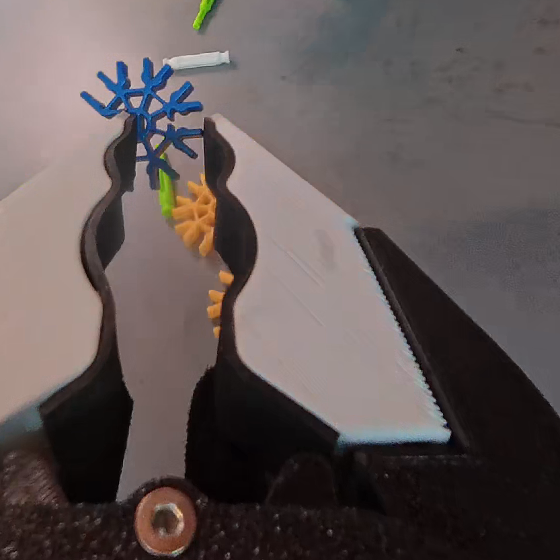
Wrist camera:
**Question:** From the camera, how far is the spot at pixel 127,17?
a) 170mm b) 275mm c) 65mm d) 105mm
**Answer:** b)

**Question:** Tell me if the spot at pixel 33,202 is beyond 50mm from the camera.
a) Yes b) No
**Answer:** a)

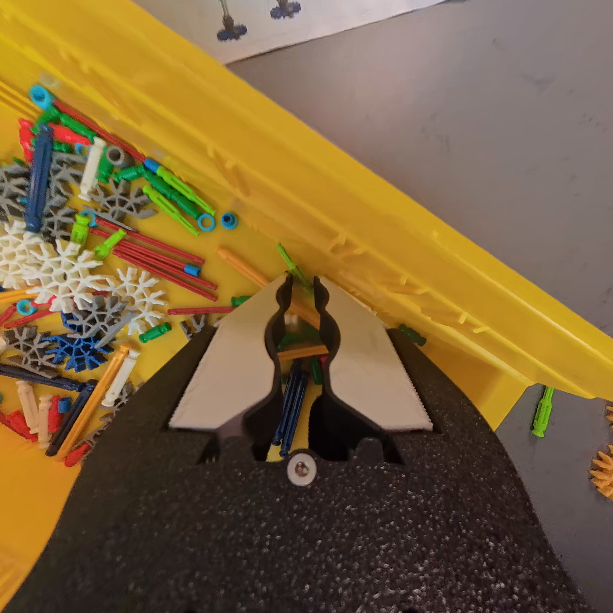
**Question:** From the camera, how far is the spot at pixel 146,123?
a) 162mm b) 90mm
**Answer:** b)

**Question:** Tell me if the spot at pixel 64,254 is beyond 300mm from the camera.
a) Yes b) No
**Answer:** b)

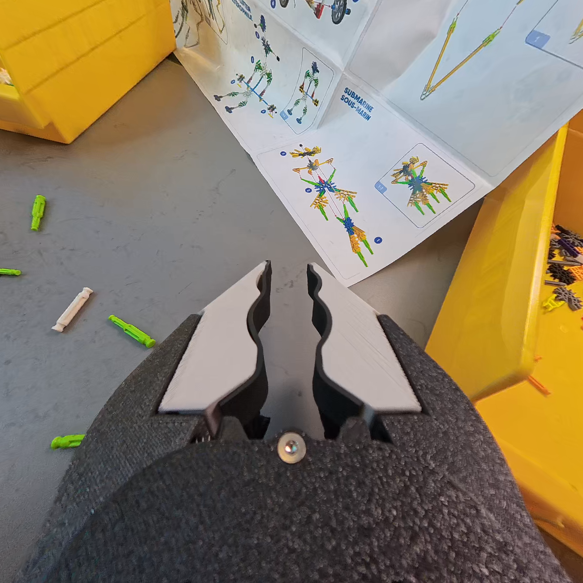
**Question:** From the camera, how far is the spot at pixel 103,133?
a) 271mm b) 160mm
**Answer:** a)

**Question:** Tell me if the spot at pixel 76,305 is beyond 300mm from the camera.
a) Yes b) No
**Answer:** b)

